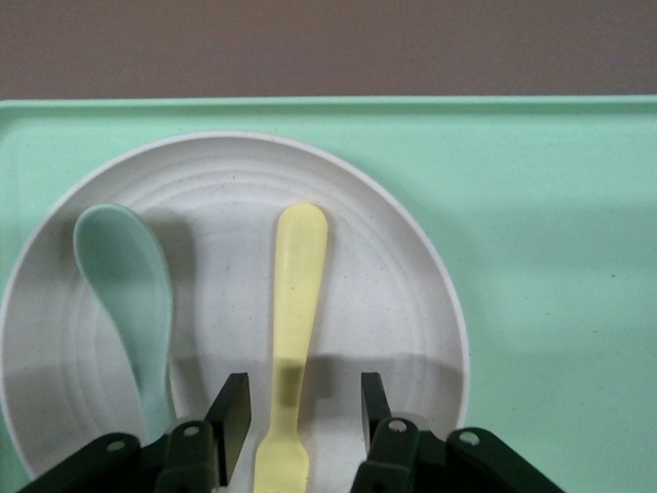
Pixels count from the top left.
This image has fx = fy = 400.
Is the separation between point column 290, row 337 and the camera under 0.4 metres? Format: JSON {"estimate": true}
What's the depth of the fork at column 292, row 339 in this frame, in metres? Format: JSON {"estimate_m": 0.177}
